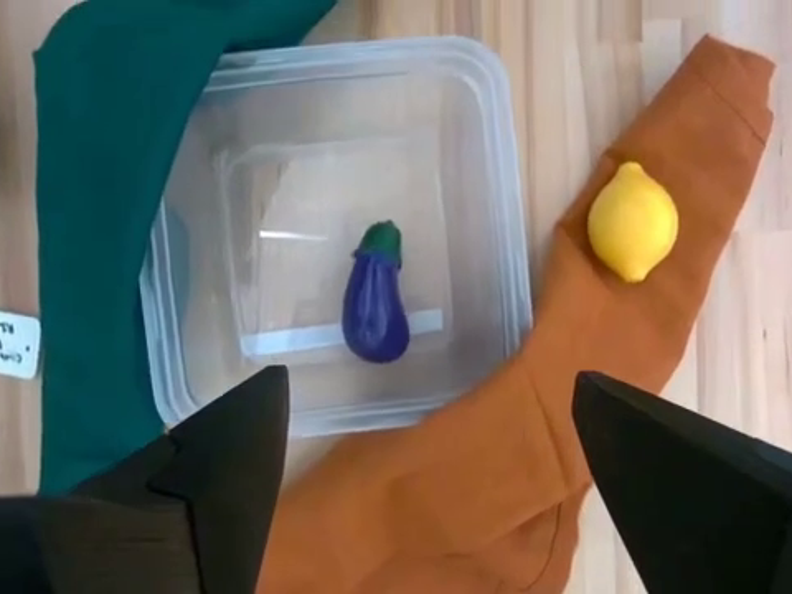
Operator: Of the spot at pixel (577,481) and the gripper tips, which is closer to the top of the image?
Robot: The gripper tips.
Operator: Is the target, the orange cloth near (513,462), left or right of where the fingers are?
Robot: right
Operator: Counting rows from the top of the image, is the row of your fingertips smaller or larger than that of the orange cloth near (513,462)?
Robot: Smaller.
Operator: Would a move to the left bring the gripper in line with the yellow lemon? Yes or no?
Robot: No.
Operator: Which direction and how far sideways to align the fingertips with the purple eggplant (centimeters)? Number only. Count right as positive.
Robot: -1.0
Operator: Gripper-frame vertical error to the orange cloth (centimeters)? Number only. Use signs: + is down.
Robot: 10.0
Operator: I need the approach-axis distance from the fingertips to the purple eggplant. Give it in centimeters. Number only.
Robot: 15.9
